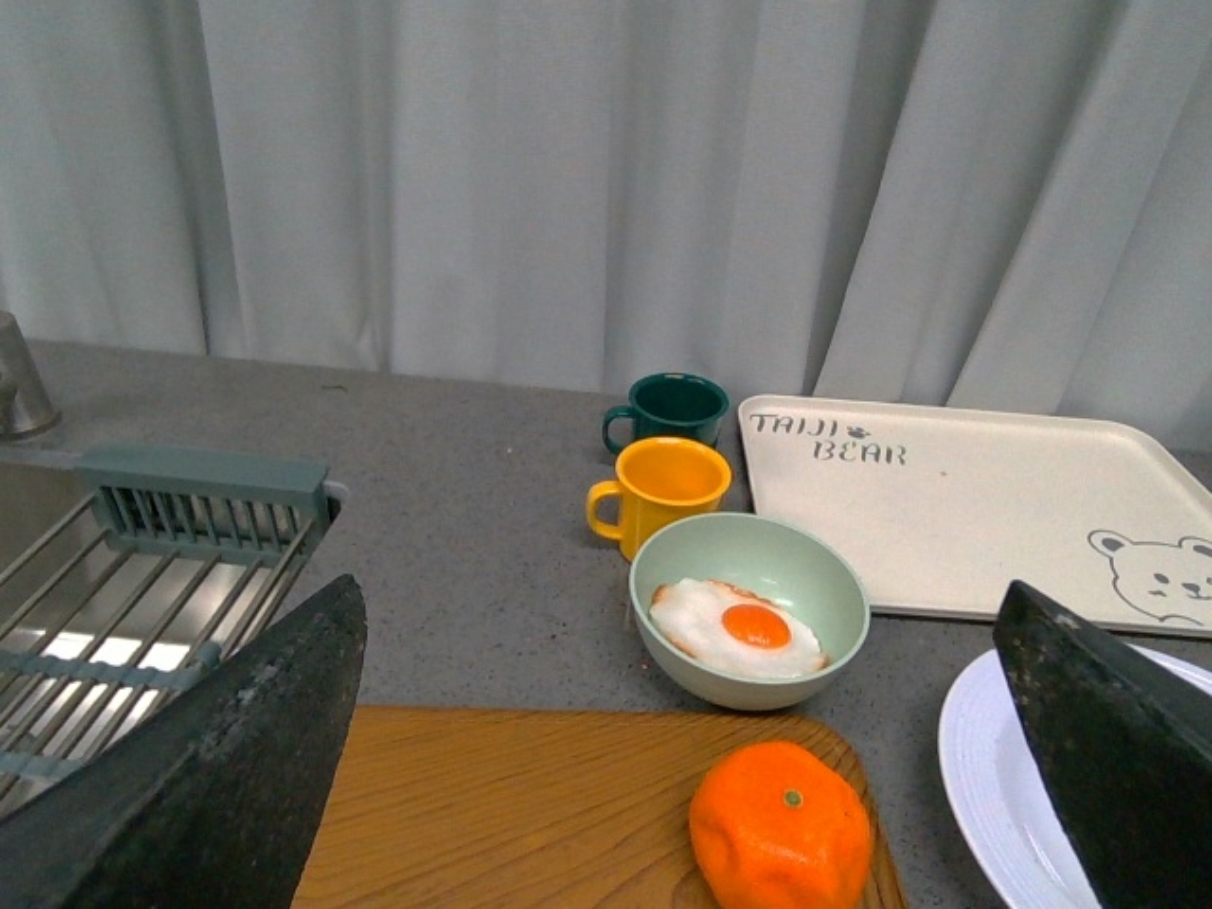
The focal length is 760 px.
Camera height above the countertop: 343 mm
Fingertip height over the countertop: 273 mm
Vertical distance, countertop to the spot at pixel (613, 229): 159 mm
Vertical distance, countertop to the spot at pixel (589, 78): 277 mm
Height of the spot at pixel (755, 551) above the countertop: 41 mm
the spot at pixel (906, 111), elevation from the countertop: 272 mm
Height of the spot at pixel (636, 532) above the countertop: 35 mm
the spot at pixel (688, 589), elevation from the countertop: 27 mm
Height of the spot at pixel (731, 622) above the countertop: 28 mm
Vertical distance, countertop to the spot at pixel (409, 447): 0 mm
